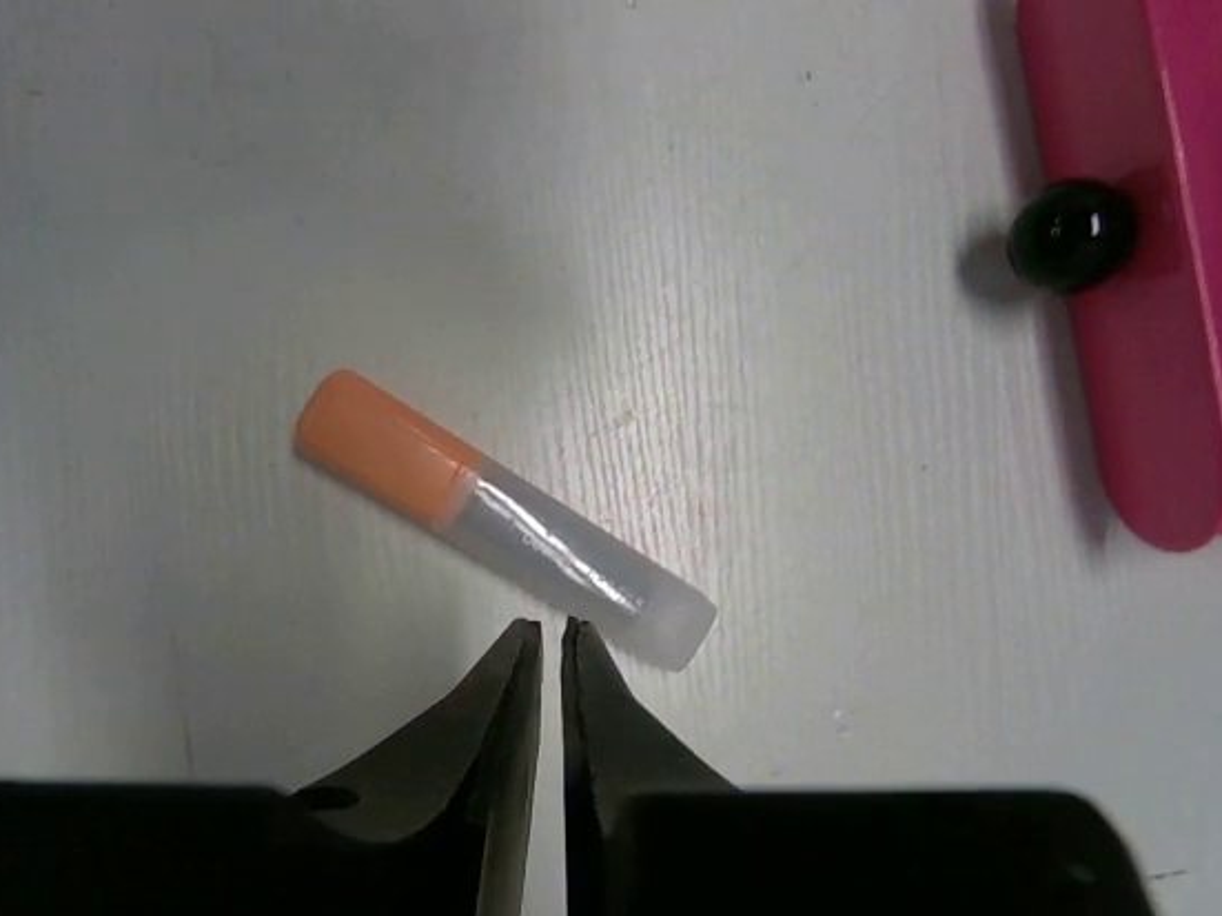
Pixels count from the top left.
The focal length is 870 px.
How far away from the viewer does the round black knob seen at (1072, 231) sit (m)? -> 0.224 m
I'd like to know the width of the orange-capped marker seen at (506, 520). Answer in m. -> 0.025 m
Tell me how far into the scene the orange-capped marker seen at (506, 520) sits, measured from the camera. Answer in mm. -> 222 mm
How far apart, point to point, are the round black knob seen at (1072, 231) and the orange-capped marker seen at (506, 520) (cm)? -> 16.5 cm
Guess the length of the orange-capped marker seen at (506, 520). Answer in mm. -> 121 mm
